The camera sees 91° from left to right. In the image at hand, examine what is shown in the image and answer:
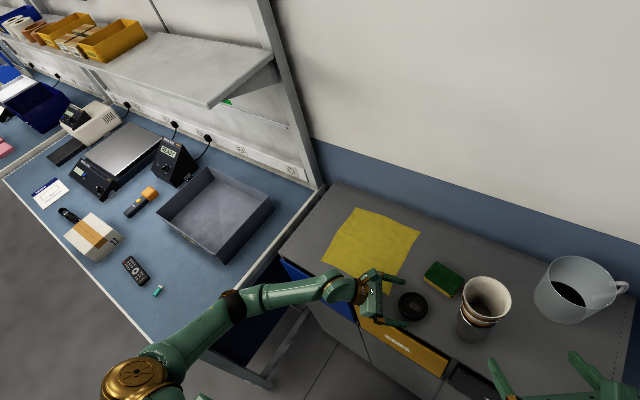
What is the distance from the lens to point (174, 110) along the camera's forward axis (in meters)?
1.710

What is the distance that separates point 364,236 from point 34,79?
3.209 metres

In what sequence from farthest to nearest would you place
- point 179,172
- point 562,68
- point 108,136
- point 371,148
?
point 108,136 → point 179,172 → point 371,148 → point 562,68

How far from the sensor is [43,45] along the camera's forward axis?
52.98 inches

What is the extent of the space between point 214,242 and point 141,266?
311 millimetres

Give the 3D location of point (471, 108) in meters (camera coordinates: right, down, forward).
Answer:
(0.339, -0.205, 0.702)

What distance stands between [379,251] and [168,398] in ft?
2.299

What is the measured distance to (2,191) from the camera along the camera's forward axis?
133.98 inches

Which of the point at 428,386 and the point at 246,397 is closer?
the point at 428,386

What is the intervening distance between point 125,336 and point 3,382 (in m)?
0.818

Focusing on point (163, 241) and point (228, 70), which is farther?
point (163, 241)

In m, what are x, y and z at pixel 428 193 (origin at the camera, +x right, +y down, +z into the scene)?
(0.346, -0.021, 1.000)

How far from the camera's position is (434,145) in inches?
33.21

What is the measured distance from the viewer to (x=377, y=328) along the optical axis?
1.005 metres

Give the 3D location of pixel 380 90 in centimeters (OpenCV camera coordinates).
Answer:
(15.7, -28.5, 81.6)

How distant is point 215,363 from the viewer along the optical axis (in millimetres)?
1175

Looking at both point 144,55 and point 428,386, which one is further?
point 428,386

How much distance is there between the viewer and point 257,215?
4.006 feet

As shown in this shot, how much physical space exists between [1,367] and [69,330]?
45.7 cm

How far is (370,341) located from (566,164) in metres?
0.895

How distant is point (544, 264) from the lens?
0.910 m

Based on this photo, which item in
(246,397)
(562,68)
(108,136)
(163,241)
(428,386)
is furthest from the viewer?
(108,136)

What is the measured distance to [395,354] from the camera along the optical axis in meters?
1.120
